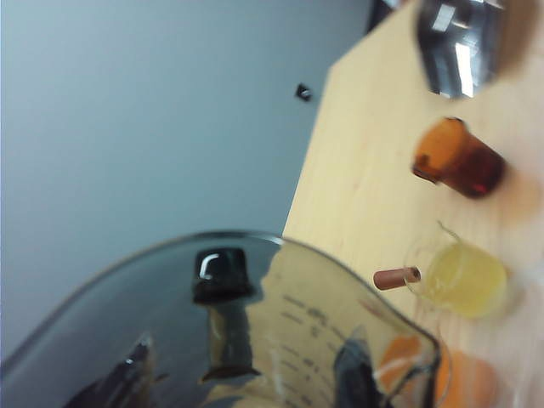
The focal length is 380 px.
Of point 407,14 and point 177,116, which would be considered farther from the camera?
point 177,116

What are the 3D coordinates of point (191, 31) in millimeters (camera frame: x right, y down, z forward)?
(-428, -848, 1897)

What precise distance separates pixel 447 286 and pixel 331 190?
0.31 metres

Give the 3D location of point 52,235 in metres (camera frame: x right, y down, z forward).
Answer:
(-0.831, 0.113, 1.422)

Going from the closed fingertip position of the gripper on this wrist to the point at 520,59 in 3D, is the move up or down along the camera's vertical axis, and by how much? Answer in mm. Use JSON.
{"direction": "up", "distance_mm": 186}

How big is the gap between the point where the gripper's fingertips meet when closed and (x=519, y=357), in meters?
0.27

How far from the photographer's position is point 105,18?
65.64 inches

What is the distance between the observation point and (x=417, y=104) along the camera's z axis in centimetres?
52.0

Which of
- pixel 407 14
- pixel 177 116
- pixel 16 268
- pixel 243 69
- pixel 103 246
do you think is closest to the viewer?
pixel 407 14

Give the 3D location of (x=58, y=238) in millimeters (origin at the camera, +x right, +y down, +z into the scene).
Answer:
(-814, 123, 1429)

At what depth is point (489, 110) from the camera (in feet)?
1.33

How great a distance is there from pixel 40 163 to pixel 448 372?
5.155ft

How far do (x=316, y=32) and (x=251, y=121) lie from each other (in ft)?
2.66

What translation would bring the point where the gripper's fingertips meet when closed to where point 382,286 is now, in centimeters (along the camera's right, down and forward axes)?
(10.9, 4.0, 27.8)

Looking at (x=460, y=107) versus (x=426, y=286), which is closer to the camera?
(x=426, y=286)

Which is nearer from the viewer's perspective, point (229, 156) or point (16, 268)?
point (16, 268)

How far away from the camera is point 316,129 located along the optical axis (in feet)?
2.58

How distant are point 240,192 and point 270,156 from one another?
0.28 m

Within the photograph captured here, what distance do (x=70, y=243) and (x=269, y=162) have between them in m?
0.98

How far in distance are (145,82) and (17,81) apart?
482 millimetres

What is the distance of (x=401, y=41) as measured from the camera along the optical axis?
624mm

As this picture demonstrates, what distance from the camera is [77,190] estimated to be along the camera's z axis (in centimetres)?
149.6

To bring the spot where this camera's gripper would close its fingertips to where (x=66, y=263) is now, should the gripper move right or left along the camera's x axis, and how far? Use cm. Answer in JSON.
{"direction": "left", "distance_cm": 77.3}

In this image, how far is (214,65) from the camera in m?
1.94

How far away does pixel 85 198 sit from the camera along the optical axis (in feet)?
4.93

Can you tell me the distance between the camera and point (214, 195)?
70.71 inches

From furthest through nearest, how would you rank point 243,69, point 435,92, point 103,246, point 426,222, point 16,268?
point 243,69 > point 103,246 > point 16,268 > point 435,92 > point 426,222
